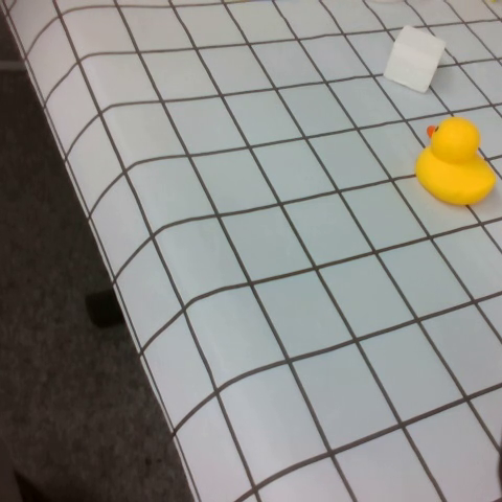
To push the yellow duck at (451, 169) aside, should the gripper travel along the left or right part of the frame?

right

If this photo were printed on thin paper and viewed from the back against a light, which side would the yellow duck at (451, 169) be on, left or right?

left

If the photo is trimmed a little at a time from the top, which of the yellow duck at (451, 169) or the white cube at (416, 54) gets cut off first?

the white cube

